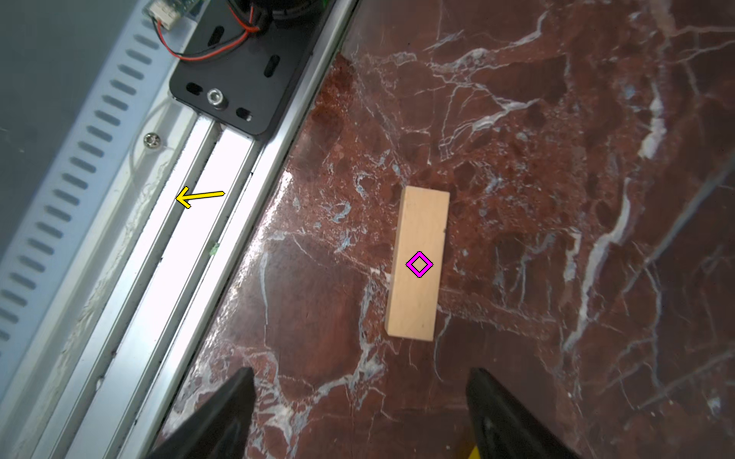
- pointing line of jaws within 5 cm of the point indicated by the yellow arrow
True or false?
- false
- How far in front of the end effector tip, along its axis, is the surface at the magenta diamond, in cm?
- About 7.6 cm, forward only.
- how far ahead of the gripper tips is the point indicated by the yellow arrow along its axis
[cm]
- 9.8 cm.
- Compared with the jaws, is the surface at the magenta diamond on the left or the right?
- My answer: right.
